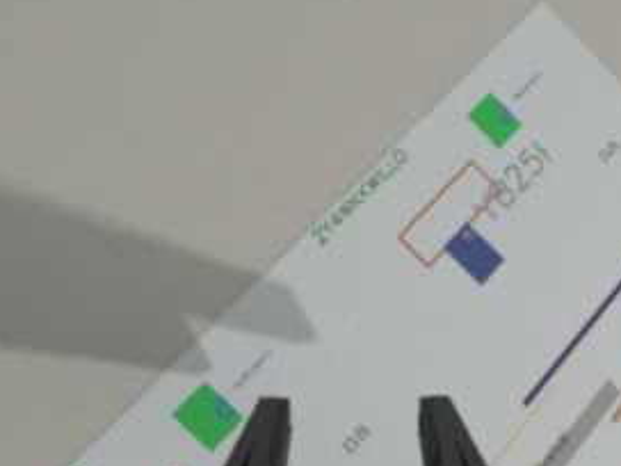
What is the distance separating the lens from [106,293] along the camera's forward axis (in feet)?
0.475

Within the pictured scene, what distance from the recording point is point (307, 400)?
145mm

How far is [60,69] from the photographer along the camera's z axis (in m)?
0.156

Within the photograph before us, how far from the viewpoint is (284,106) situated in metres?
0.163

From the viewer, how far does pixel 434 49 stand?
6.82 inches

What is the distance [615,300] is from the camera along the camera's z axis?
0.163 m

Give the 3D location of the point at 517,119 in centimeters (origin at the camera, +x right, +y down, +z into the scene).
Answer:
(5.7, -3.1, 17.2)

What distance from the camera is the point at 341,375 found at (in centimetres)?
14.7

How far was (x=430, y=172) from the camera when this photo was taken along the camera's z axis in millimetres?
164

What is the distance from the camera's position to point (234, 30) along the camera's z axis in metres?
0.165
